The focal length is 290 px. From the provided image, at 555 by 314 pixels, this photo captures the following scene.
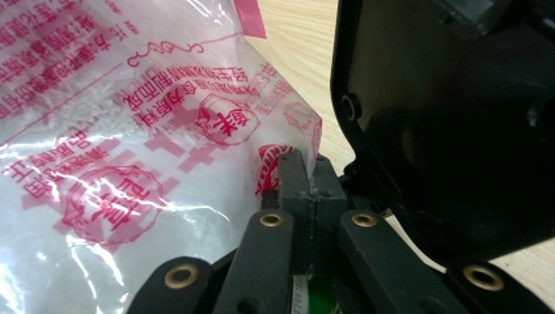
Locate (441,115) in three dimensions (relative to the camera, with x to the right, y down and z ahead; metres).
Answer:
(0.037, -0.009, 0.063)

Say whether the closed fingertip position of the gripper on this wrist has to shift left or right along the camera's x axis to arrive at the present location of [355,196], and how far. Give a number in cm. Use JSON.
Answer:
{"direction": "right", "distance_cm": 1.8}

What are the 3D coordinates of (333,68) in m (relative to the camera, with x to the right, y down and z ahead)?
(0.020, -0.032, 0.103)

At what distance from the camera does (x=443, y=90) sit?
60 millimetres

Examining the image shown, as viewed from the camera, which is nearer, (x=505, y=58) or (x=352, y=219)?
(x=505, y=58)

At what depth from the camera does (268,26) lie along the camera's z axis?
0.297 m

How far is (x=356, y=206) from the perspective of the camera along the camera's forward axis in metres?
0.093

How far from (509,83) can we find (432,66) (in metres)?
0.017

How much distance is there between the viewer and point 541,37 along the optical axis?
1.53 inches

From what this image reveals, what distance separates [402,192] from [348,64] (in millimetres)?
47

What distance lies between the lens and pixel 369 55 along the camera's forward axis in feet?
0.273

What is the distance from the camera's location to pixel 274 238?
6.3 cm

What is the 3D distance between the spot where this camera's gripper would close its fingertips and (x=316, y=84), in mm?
153

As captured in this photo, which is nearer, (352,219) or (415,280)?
(415,280)

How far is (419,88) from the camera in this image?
67 millimetres

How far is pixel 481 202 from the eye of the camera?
0.060 m

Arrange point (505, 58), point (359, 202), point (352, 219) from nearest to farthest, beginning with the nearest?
point (505, 58)
point (352, 219)
point (359, 202)

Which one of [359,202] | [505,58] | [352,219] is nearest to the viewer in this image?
[505,58]

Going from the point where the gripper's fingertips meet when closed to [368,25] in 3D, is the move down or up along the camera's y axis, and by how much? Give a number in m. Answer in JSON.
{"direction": "up", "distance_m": 0.043}

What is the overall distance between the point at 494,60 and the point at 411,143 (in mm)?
35

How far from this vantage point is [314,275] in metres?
0.081

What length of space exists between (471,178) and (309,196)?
3.8cm

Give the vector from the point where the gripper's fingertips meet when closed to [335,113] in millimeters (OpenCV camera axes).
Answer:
(15, -24, 2)

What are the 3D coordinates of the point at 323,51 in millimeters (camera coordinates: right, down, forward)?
(43, -97, 261)

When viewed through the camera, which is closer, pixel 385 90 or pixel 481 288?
pixel 481 288

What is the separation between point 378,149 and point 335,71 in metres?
0.032
